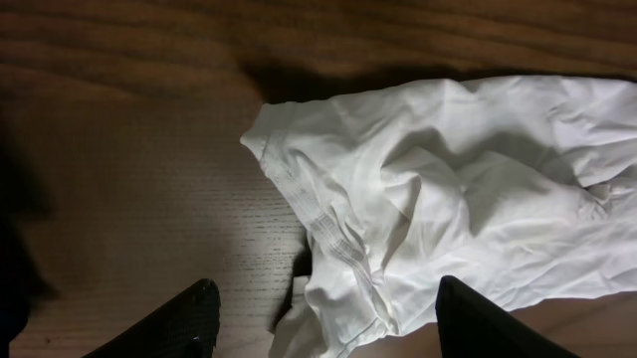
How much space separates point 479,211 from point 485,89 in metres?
0.08

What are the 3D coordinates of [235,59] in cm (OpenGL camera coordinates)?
(-4.9, 6.9, -18.4)

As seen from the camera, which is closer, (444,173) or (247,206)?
(444,173)

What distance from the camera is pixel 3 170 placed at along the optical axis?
18.6cm

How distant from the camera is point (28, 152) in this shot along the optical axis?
0.18 meters

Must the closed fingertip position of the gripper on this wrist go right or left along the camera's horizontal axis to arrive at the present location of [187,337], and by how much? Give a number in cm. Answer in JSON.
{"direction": "left", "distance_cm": 3.0}

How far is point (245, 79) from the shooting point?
188 millimetres

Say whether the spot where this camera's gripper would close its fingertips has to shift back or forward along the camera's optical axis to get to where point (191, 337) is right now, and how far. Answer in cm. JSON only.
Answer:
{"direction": "back", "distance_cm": 1.8}

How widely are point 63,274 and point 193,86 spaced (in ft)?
0.51

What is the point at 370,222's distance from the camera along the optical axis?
187mm

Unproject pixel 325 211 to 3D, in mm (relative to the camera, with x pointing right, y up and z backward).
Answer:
(3, -18, -182)

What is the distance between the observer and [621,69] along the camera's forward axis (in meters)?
0.22

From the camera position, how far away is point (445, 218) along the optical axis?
0.18m

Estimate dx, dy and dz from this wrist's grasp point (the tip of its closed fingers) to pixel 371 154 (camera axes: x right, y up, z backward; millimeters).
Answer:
(29, 48, -84)

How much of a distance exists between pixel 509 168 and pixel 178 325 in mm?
203

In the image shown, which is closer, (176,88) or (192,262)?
(176,88)

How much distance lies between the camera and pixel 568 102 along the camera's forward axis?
0.21 meters

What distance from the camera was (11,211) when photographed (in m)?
0.19

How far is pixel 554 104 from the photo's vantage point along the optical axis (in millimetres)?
213

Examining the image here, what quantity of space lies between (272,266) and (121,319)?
0.374 feet

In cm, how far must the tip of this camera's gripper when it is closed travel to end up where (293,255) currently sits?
13.8

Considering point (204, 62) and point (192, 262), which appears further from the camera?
point (192, 262)

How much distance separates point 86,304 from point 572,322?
0.41 metres

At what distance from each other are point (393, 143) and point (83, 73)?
0.579 ft

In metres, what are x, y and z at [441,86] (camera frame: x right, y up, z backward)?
(0.071, 0.056, -0.191)
